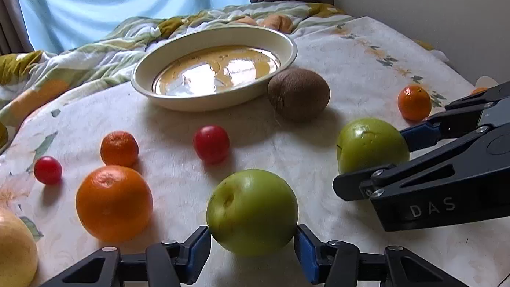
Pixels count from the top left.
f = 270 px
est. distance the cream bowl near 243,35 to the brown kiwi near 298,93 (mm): 182
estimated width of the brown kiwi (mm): 50
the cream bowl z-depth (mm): 347
